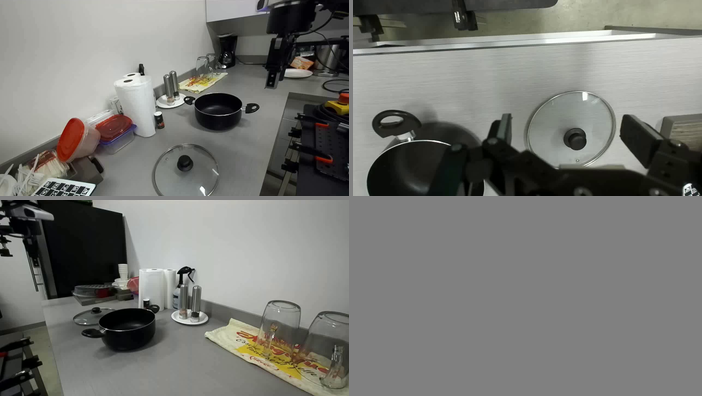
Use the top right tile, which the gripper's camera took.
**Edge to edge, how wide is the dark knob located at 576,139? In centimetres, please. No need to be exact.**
6 centimetres

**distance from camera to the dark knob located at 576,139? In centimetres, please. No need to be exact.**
50 centimetres

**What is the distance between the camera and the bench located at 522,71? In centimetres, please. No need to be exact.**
48 centimetres

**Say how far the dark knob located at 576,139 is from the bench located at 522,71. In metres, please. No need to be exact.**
0.22 metres

